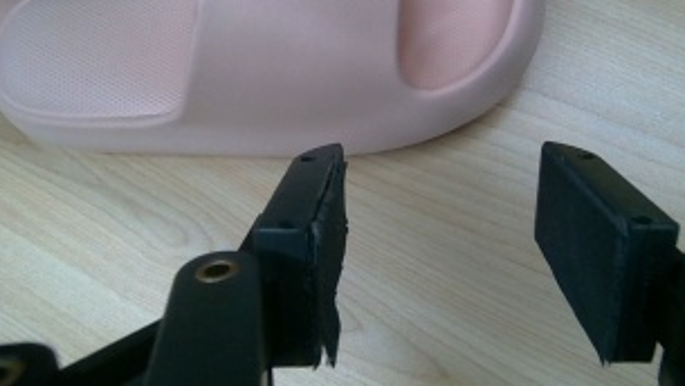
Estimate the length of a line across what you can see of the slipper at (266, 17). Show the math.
Real size ≈ 24.8 cm
Edge pixels: (10, 17), (542, 17)
Size in pixels = 542 - 10 = 532 px
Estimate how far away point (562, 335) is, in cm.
19.8
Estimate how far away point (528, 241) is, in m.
0.209
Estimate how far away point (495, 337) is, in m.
0.200
